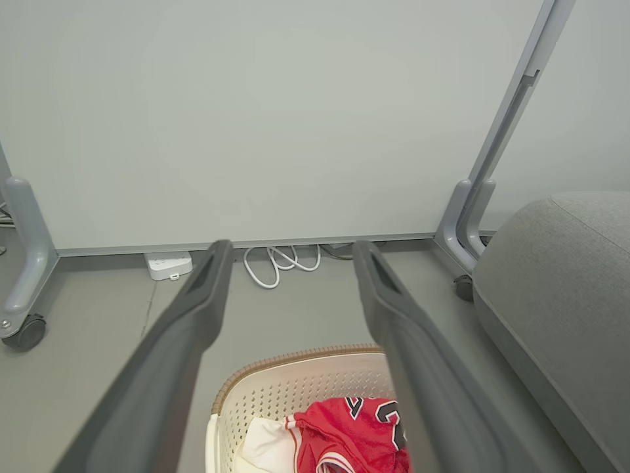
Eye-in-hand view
* **the spot at pixel (300, 284) z distance from camera:** 76.9 cm
* **camera depth of the spot at pixel (489, 186):** 83.5 cm
* **distance between the spot at pixel (313, 99) and the spot at pixel (489, 186):** 53.1 cm
